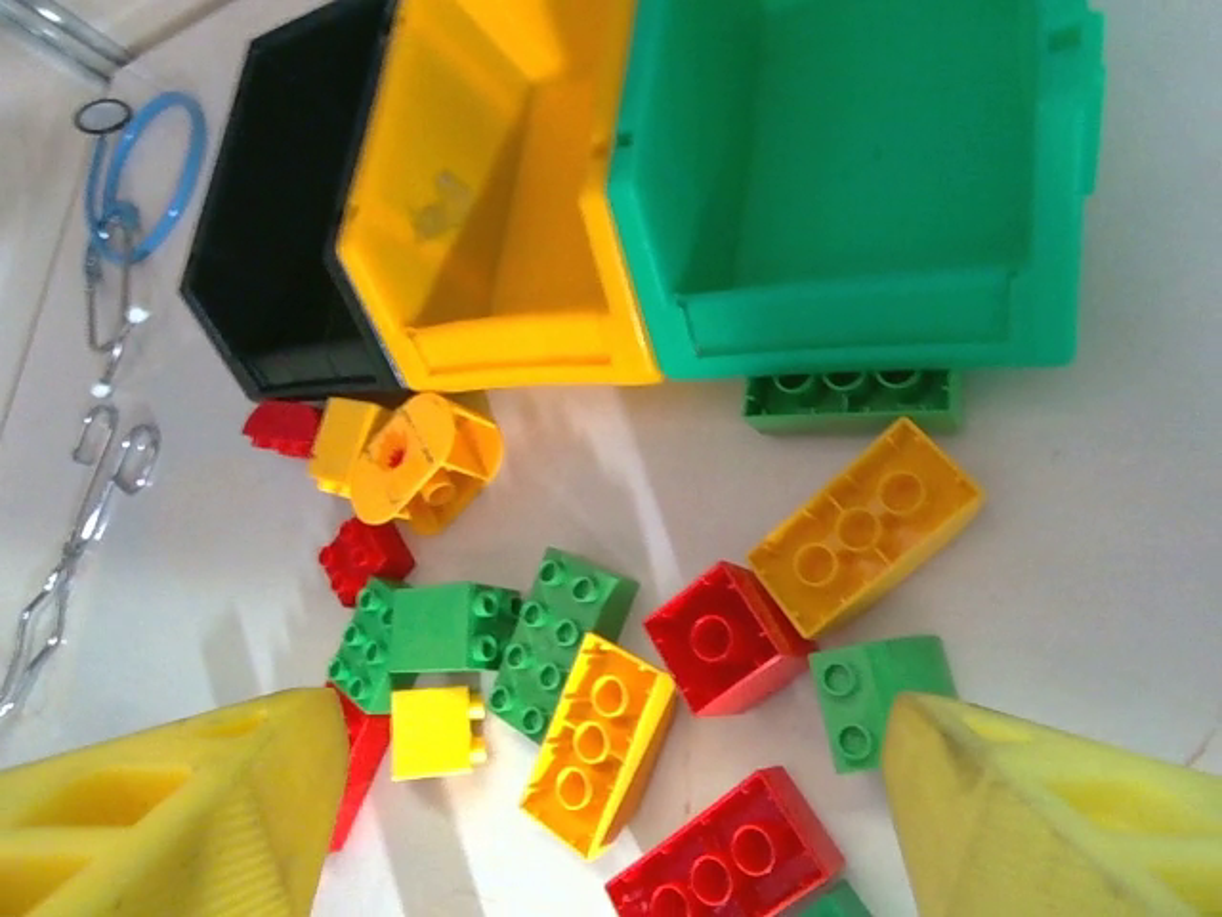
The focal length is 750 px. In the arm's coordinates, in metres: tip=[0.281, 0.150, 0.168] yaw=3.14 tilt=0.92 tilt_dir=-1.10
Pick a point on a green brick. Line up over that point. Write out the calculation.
Green brick: at (852, 396)
Spot straight below the gripper: (862, 718)
Gap right in the image ≈ 0.005 m
Gap up in the image ≈ 0.093 m
Image right, in the arm's axes = (cos(yaw), sin(yaw)) = (cos(3.14), sin(3.14)) = (-1.000, 0.002)
Image up, in the arm's axes = (-sin(yaw), cos(yaw)) = (-0.002, -1.000)
Move = gap right × image right + gap up × image up = 0.005 × (-1.000, 0.002) + 0.093 × (-0.002, -1.000) = (-0.005, -0.093) m
Goal = tip + move = (0.281, 0.150) + (-0.005, -0.093) = (0.276, 0.057) m
Length of the move = √((-0.005)² + (-0.093)²) = 0.093 m
Lined up to begin with (within 0.02 m)? 0.093 ≥ 0.02, so no
